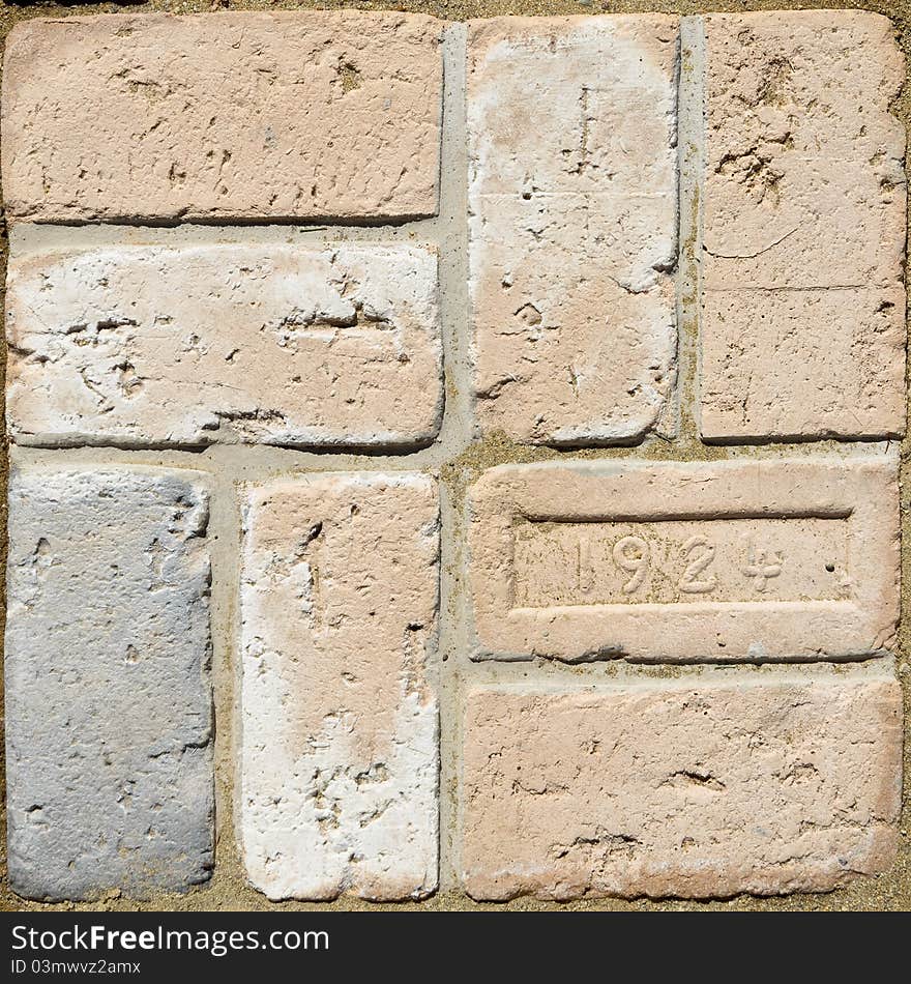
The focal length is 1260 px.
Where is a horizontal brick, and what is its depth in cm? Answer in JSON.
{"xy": [681, 787], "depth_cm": 59.0}
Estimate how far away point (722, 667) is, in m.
0.592
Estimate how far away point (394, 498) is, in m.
0.584
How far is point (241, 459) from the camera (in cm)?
58.7
